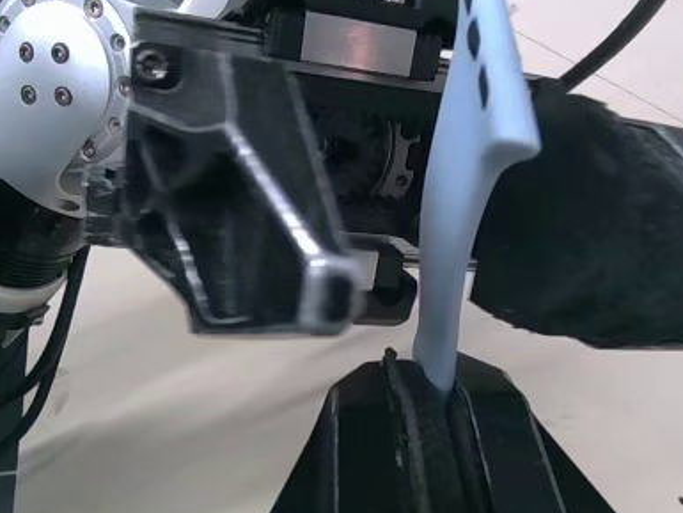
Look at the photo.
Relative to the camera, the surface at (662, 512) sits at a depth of 22.1 centimetres.
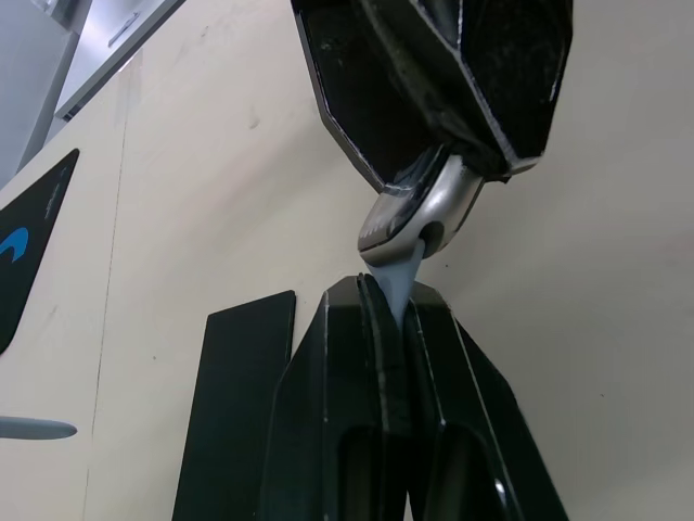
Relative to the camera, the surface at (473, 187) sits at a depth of 6.6 centimetres.
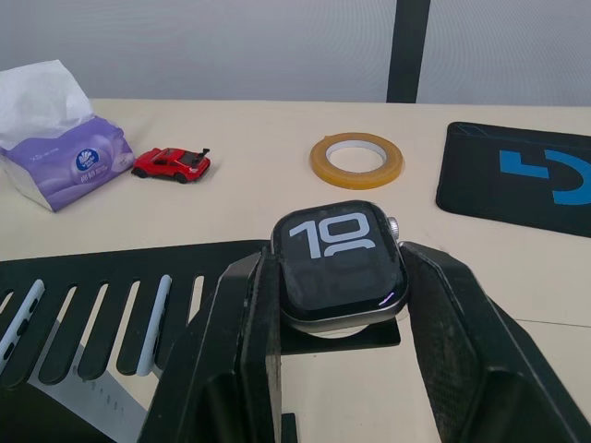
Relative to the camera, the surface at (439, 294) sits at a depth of 7.3 centimetres.
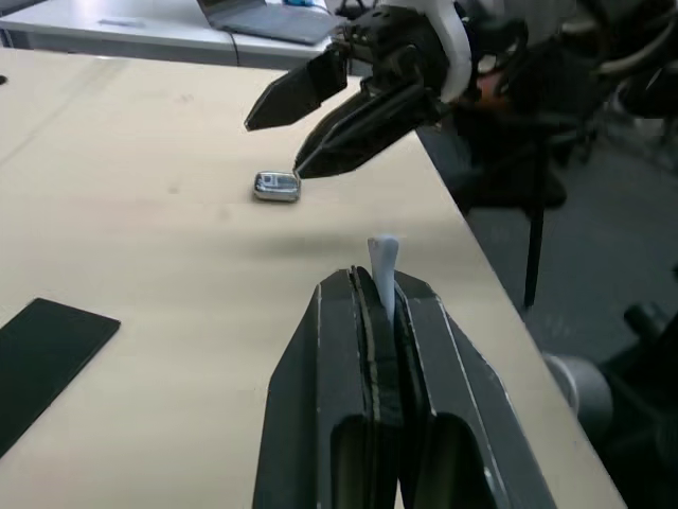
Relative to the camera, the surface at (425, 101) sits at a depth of 20.5 centimetres.
